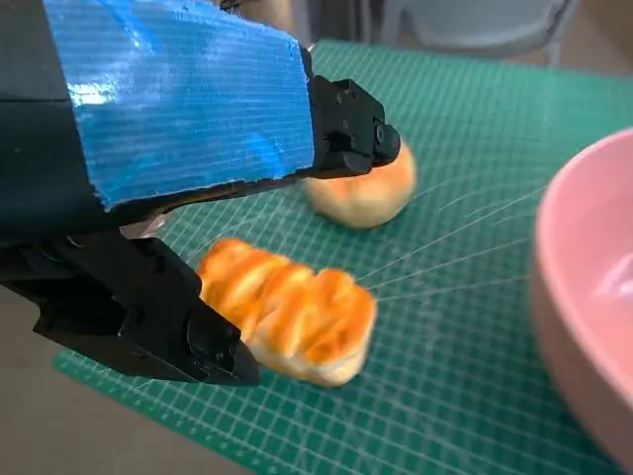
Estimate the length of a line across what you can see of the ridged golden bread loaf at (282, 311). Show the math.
Physical span ≈ 5.7 cm
Edge pixels: (265, 367), (297, 262)
Span in the image = √((297 - 265)² + (367 - 262)²) = 110 px
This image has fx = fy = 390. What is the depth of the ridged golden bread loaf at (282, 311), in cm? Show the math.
Distance from the camera = focal length · physical span / span in the image = 390 · 5.7 / 110 = 20.2 cm
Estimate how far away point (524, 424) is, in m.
0.196
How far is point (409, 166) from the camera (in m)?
0.268
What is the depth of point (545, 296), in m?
0.148
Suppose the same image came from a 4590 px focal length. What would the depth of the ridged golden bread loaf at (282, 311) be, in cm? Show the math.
Distance from the camera = focal length · physical span / span in the image = 4590 · 5.7 / 110 = 237.8 cm
